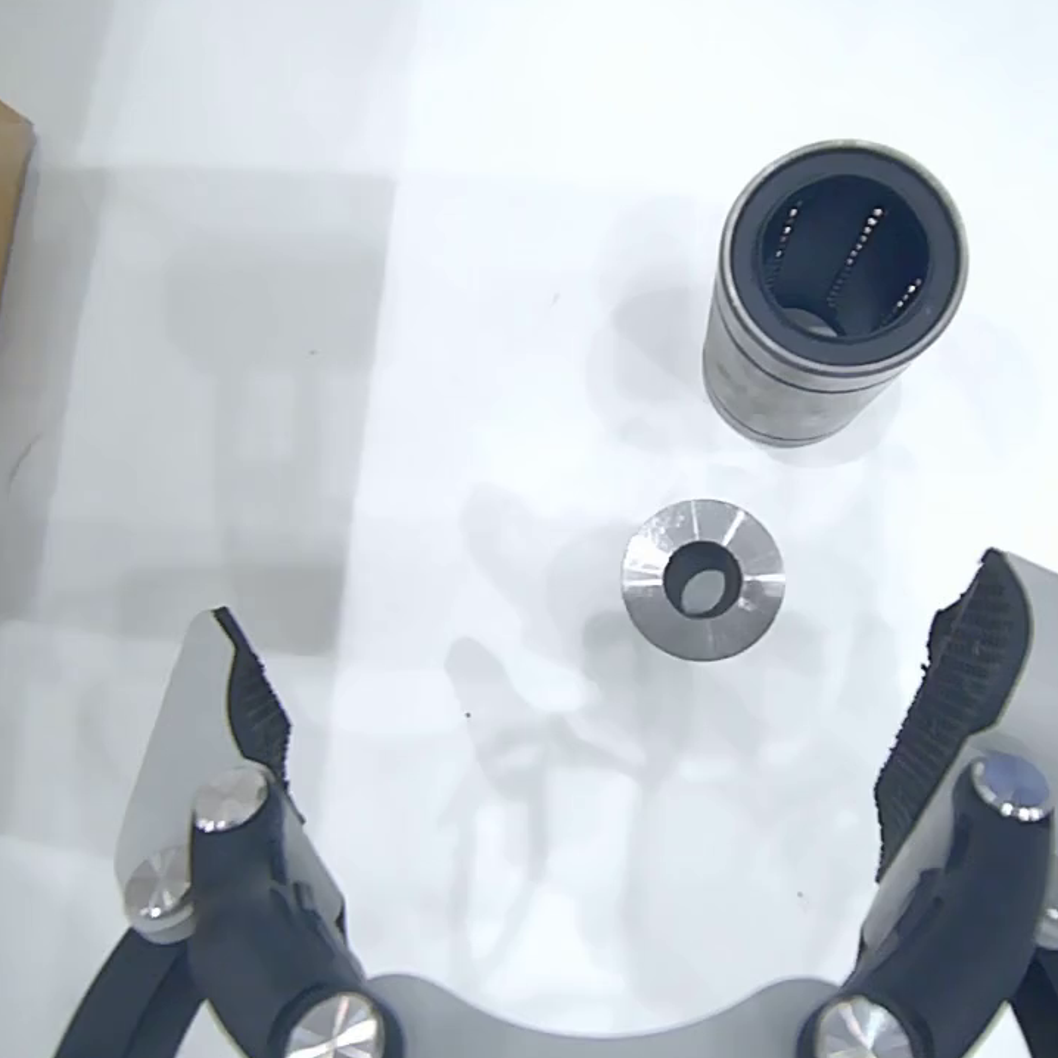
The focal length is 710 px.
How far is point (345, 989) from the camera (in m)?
0.062
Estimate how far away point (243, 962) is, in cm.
6.9
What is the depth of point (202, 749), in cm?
9.0
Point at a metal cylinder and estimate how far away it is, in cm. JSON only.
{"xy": [842, 248], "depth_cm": 17.2}
